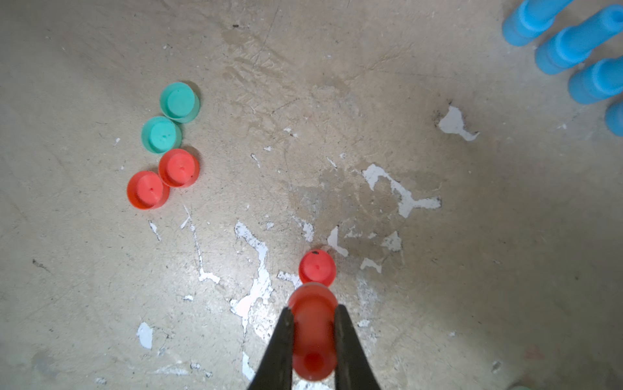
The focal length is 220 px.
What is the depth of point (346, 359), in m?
0.07
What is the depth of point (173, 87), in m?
0.16
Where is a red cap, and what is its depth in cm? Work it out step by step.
Location: (316, 267)
Edge pixels: (299, 264), (336, 270)
Apparent size = sqrt((336 - 299)^2 + (270 - 264)^2) = 37 px
Actual size ≈ 2.6 cm
Depth = focal length * actual size / apparent size = 220 * 2.6 / 37 = 15.5 cm
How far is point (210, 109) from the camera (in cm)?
16.8
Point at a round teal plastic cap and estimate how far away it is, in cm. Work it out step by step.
Location: (178, 98)
Edge pixels: (164, 114), (193, 92)
Apparent size = sqrt((193 - 164)^2 + (114 - 92)^2) = 36 px
Actual size ≈ 2.7 cm
Depth = focal length * actual size / apparent size = 220 * 2.7 / 36 = 16.5 cm
